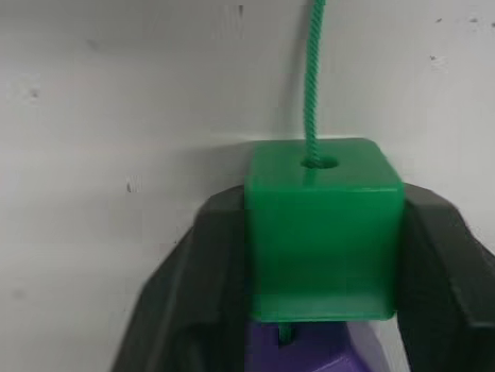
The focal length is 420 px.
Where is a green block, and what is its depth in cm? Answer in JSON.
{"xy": [324, 224], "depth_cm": 7.6}
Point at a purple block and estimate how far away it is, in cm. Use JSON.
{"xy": [331, 371], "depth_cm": 8.6}
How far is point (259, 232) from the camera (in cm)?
7.7
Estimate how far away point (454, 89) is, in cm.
9.7
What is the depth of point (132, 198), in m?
0.109
